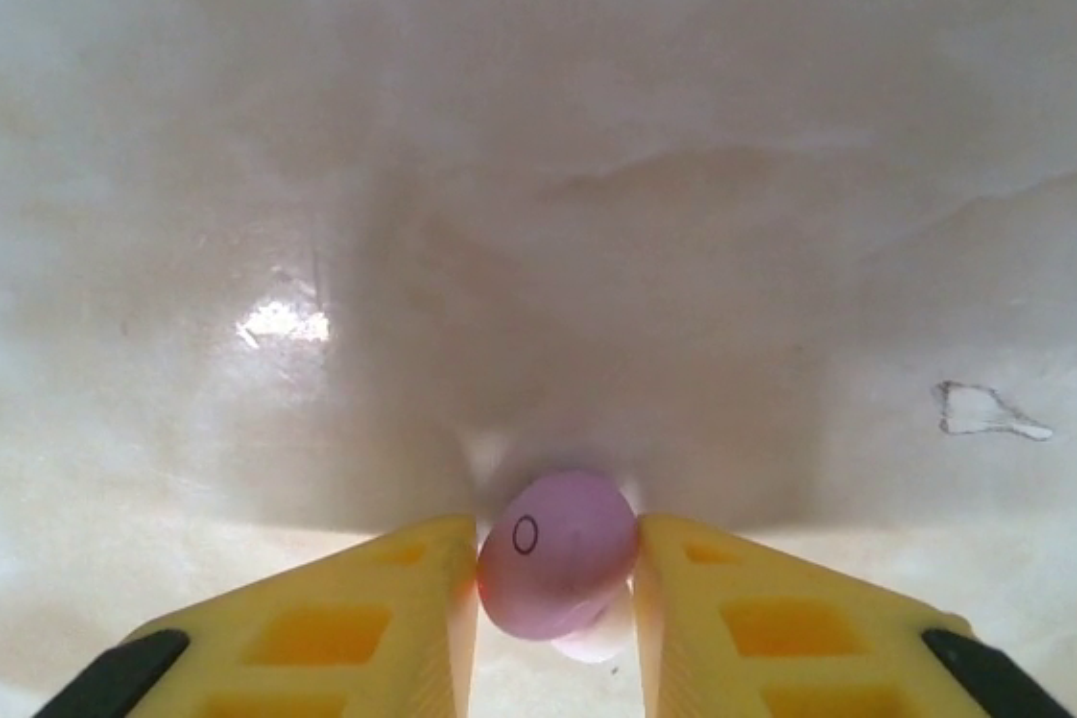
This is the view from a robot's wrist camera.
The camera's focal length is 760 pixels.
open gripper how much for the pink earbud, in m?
0.021 metres
